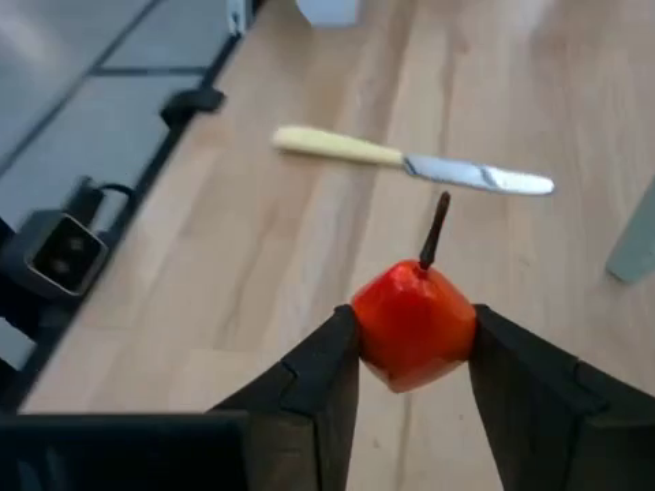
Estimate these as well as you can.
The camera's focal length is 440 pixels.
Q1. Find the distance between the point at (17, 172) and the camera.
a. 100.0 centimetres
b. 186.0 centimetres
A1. b

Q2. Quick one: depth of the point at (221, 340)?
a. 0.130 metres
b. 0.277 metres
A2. b

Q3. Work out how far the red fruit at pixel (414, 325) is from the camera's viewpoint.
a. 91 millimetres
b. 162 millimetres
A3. a

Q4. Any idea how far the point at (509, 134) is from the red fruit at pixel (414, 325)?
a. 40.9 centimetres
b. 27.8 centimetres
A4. b

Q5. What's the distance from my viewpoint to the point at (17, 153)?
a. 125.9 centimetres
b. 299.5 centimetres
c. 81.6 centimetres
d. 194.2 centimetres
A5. d

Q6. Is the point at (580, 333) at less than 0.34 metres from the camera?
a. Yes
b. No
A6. a

